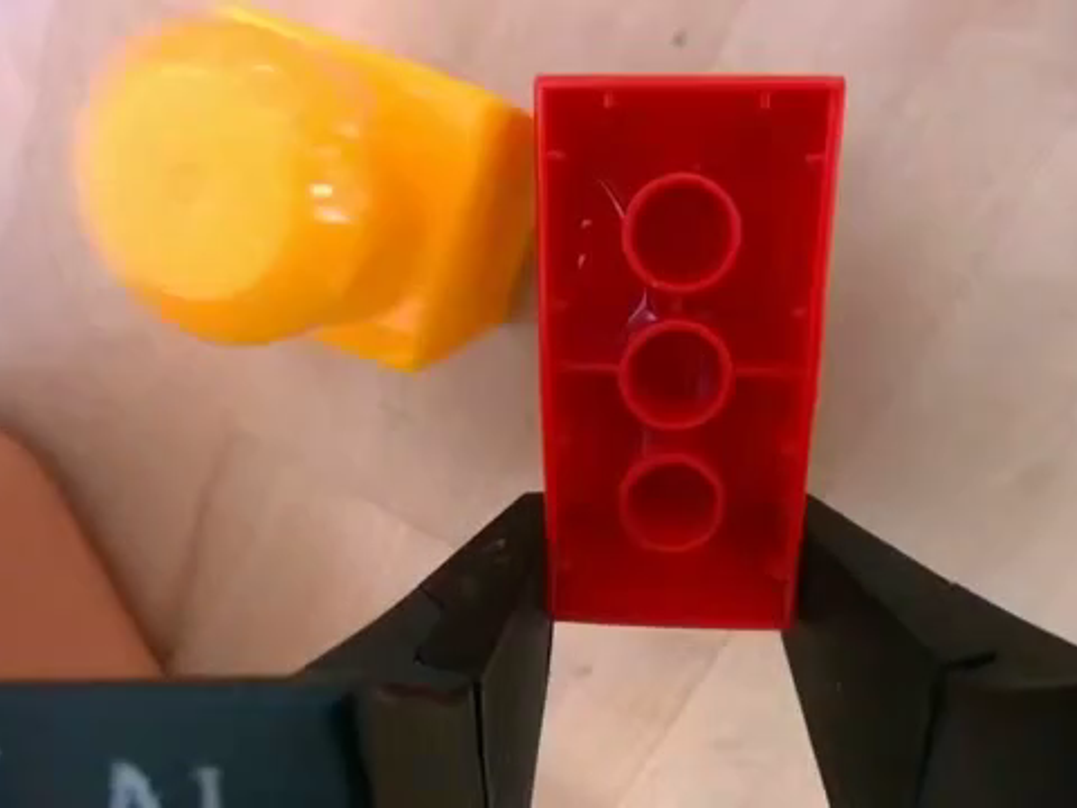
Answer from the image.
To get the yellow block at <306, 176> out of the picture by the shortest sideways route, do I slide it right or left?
left
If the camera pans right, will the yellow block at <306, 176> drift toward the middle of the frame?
no
